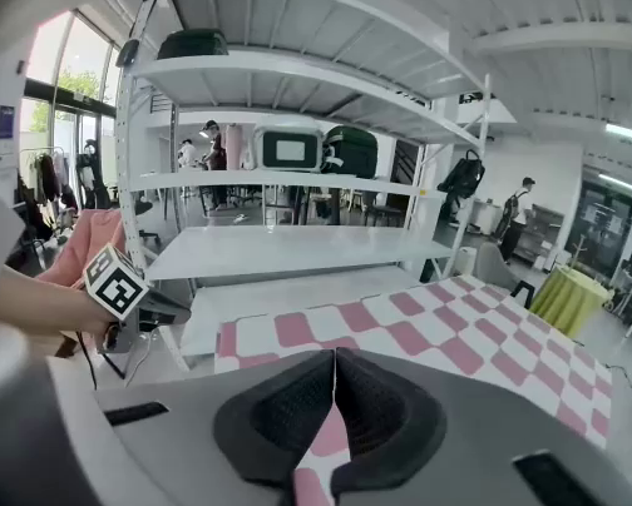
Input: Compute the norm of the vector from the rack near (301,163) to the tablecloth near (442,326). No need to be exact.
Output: Looks like 31 in.
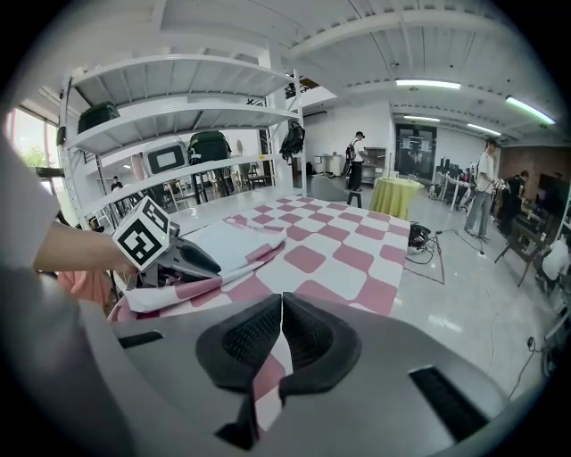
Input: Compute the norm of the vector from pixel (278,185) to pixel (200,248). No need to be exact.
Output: Looks like 71 in.
